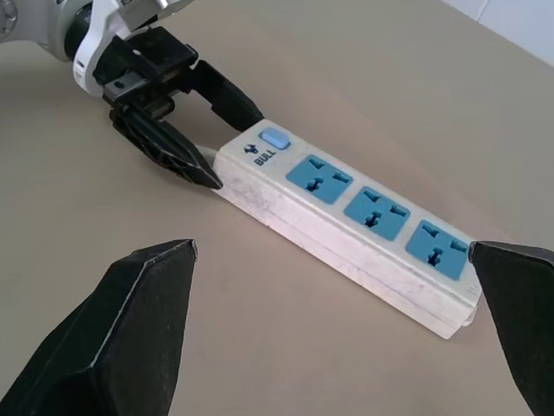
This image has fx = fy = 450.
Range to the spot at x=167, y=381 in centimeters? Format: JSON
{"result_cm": 8.2}
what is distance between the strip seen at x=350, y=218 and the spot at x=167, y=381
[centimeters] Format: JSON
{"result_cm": 19.9}
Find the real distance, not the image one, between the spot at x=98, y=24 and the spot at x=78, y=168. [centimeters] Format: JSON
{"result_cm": 9.0}
